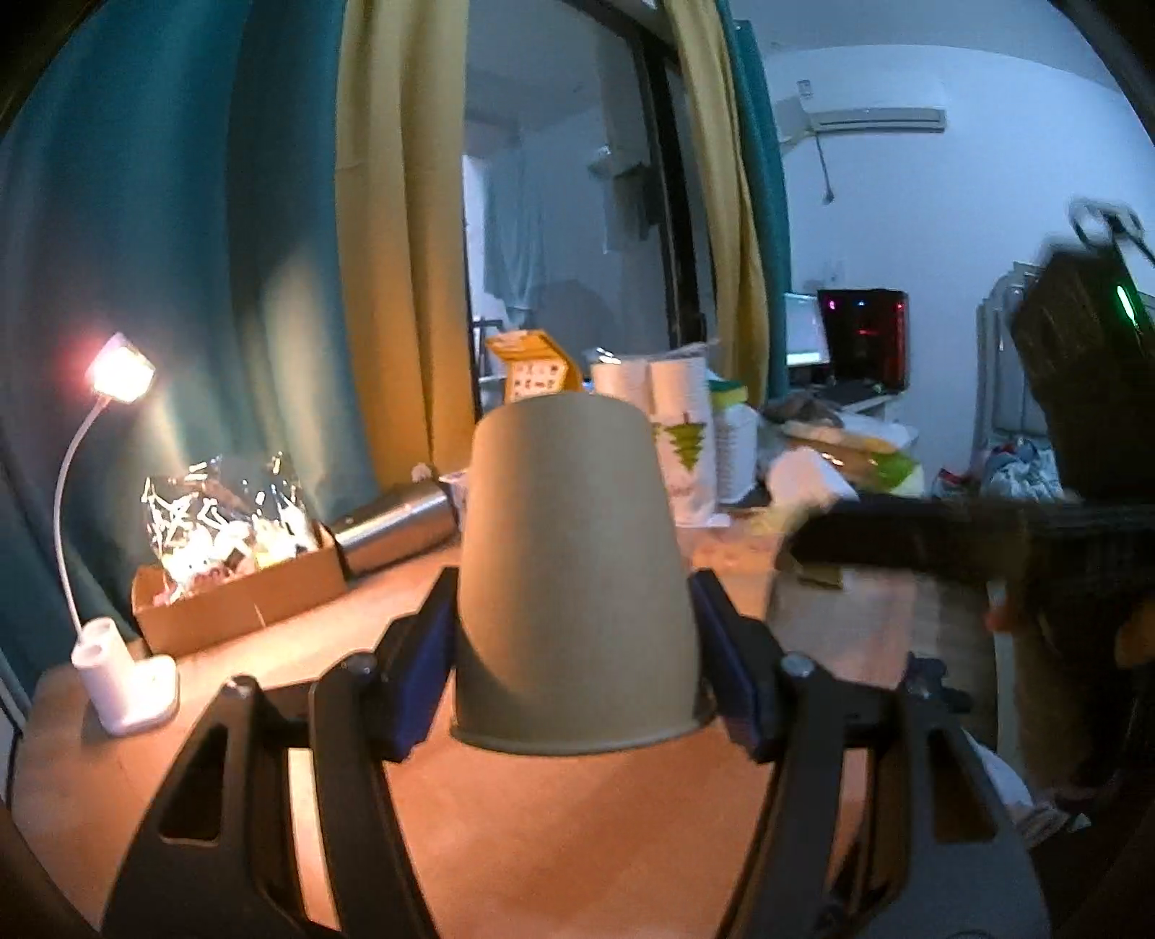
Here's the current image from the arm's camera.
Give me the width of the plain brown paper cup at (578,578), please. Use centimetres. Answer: About 5.2 cm
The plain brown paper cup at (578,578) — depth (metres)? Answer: About 0.087 m
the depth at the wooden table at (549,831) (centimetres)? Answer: About 18.7 cm
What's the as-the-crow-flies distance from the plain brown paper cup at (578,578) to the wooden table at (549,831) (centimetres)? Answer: About 20.6 cm
